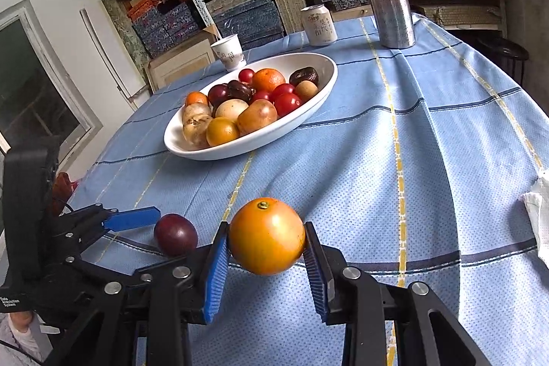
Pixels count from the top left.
Operator: Which is closer: the orange at pixel (266,236), the plum at pixel (174,233)?
Robot: orange
Operator: What would you say the width of the orange at pixel (266,236) is? [centimetres]
Robot: 3.6
